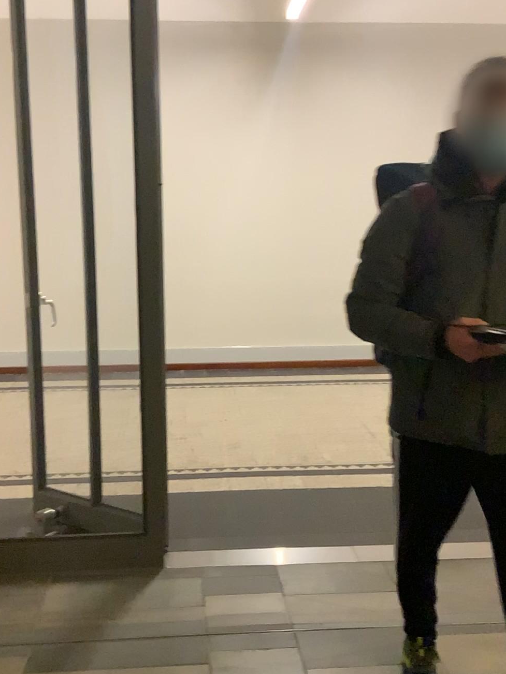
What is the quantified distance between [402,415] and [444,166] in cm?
69

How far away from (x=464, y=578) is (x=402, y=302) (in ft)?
4.96

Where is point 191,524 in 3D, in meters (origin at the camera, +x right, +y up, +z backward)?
(-0.28, -0.87, -3.87)

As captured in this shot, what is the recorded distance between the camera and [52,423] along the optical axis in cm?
434

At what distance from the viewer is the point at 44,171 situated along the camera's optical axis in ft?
15.2

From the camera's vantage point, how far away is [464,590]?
3.16 m

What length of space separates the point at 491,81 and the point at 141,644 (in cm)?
208

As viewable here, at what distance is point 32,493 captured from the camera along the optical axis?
3.61m

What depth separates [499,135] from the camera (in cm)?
211

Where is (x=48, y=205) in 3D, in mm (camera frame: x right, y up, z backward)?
(-1152, 740, -4639)

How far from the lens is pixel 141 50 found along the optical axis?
3228 mm

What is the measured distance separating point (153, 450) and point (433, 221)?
5.54ft

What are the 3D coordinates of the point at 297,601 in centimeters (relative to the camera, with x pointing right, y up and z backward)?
(16, -99, -312)

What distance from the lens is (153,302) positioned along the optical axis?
331 centimetres

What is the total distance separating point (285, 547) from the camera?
3610mm

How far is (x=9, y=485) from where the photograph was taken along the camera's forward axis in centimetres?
433
